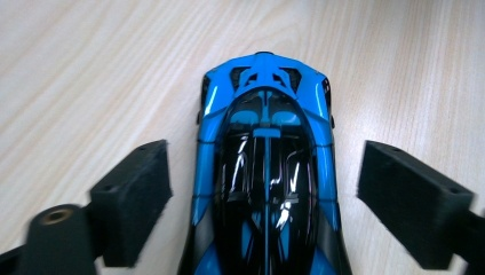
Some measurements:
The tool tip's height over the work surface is 2.4 centimetres.
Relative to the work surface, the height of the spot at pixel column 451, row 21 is 0.0 centimetres.
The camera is 13.1 centimetres above the work surface.
